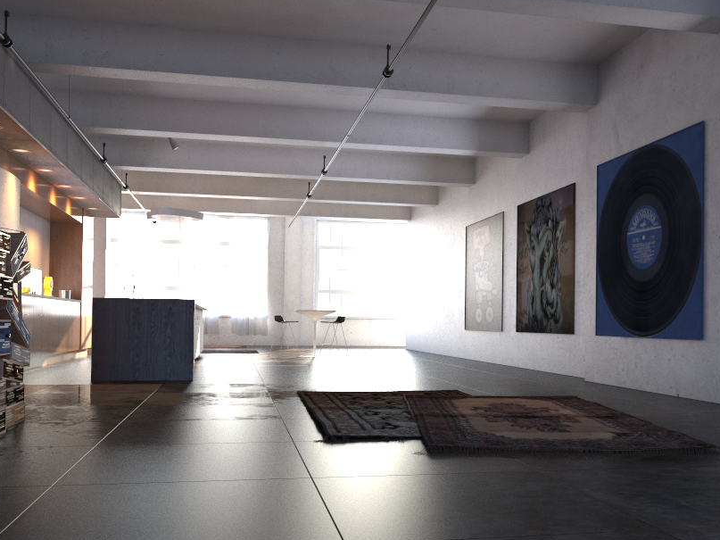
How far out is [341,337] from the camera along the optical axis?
2372cm

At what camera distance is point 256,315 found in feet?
75.8

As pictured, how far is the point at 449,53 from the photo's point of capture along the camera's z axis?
9.60 meters

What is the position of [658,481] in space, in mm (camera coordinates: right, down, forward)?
(1366, 966, 3500)

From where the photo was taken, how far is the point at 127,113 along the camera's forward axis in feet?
38.7

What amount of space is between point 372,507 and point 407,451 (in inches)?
53.1

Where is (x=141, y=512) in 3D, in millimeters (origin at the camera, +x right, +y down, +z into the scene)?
(-804, 896, 2924)

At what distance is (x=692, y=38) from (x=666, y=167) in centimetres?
128

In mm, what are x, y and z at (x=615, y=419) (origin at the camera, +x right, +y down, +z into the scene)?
(1829, 1073, 5525)

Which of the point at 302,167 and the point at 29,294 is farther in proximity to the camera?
the point at 302,167

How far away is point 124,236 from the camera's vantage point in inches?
895

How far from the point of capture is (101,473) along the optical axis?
3.68 meters

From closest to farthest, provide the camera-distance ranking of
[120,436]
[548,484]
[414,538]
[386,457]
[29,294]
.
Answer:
[414,538] → [548,484] → [386,457] → [120,436] → [29,294]

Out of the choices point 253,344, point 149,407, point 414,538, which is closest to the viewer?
point 414,538

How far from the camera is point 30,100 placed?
29.2 feet

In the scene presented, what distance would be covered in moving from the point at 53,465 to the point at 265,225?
19.8 meters

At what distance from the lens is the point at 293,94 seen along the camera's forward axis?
454 inches

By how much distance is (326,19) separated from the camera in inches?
342

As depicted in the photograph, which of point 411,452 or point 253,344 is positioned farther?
point 253,344

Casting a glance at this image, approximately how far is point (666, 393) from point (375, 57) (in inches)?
198

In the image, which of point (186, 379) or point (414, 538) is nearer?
point (414, 538)

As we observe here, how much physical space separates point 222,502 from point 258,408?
3.39 meters

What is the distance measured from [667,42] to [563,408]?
4.31 m
